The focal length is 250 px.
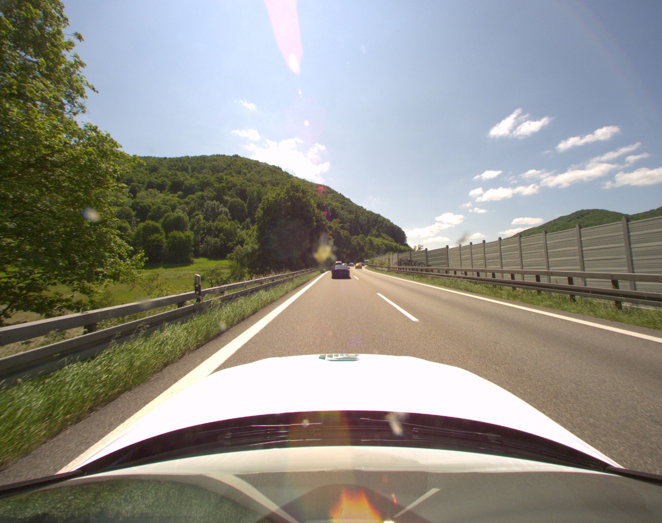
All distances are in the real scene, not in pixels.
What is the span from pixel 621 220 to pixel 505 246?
745cm

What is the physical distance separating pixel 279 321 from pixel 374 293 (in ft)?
22.6

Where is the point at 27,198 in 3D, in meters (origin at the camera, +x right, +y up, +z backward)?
(-6.27, 1.24, -5.05)

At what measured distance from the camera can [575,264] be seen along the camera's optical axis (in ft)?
42.1

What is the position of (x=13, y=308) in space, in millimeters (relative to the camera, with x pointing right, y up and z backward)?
(-7483, -1111, -5748)

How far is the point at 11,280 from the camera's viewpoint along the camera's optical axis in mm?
6146

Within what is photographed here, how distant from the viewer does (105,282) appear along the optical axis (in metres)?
8.63

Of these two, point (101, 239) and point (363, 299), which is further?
point (363, 299)

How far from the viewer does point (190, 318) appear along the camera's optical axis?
17.1ft

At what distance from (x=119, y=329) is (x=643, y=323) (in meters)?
10.3

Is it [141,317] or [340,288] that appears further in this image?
[340,288]

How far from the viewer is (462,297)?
10566 mm

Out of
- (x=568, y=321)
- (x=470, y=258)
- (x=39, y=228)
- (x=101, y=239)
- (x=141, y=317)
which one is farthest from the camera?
(x=470, y=258)

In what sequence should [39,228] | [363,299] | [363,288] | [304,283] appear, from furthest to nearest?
[304,283] > [363,288] > [363,299] > [39,228]

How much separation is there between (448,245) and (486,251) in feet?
23.3

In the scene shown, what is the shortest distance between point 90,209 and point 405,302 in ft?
32.3

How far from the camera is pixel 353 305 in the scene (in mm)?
8986

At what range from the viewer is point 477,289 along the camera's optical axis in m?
12.5

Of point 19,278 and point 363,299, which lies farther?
point 363,299

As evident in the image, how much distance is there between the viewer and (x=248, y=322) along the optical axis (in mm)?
6481

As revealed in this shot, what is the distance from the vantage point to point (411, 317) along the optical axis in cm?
680

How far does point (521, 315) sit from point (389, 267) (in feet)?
109

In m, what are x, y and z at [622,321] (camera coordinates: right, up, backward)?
(6.91, -1.47, -5.98)
